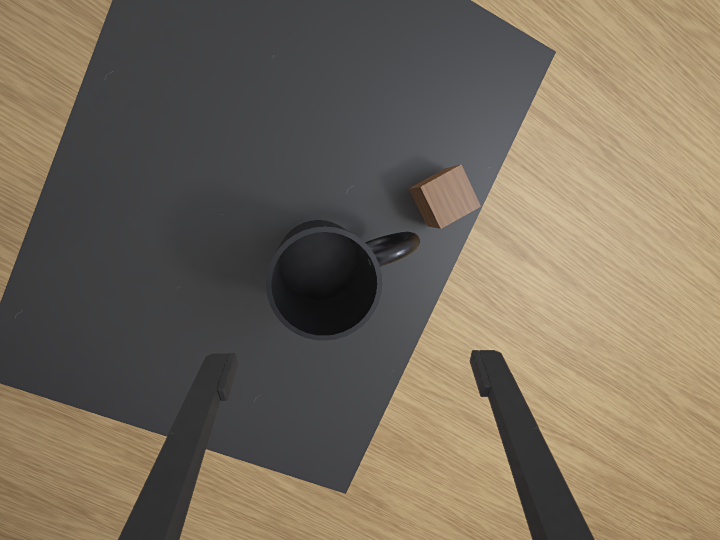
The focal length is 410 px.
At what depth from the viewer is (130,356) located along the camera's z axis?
32.4cm

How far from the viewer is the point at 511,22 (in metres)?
0.324

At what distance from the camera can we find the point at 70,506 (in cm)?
33.7

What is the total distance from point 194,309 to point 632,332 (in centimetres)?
38.8

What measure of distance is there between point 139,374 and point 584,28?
0.450 m

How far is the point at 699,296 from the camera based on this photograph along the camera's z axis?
386 millimetres

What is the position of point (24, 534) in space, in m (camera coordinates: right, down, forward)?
(-0.273, 0.215, 0.336)

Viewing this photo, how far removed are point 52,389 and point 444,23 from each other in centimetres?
41.3

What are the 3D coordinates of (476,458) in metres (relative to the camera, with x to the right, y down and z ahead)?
(0.108, 0.174, 0.381)

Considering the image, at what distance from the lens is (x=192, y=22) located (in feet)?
0.962

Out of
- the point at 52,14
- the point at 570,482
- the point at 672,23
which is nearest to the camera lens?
the point at 52,14

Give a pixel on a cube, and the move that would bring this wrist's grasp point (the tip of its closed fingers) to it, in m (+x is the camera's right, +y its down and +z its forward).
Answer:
(445, 197), offset (0.064, -0.081, 0.171)

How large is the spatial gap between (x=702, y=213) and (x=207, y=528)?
519 millimetres

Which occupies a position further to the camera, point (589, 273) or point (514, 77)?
point (589, 273)

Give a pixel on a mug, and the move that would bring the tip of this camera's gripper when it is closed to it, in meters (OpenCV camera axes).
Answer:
[330, 278], offset (-0.022, -0.021, 0.200)

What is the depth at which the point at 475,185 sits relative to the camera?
33.9 centimetres

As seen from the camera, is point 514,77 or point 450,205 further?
point 514,77

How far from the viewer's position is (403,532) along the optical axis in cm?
38.3

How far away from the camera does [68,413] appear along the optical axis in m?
0.326
